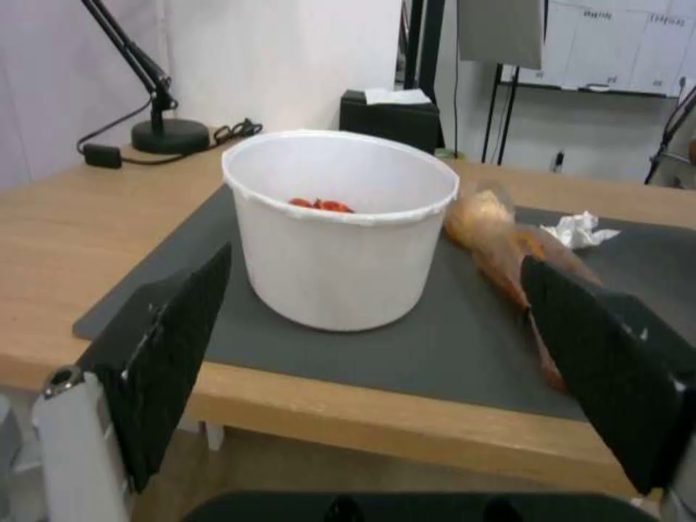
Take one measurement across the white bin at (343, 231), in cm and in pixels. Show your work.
Actual size ≈ 16.7 cm
Opposite edges: (236, 209), (433, 251)
Size in pixels = √((433 - 236)² + (251 - 209)²) = 201 px
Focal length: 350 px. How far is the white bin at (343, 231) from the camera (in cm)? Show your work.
Depth = focal length · actual size / size in pixels = 350 · 16.7 / 201 = 29.1 cm
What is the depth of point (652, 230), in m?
0.566
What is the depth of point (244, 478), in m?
1.092
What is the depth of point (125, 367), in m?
0.069
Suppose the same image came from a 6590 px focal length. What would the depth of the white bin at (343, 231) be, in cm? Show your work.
Depth = focal length · actual size / size in pixels = 6590 · 16.7 / 201 = 547.5 cm
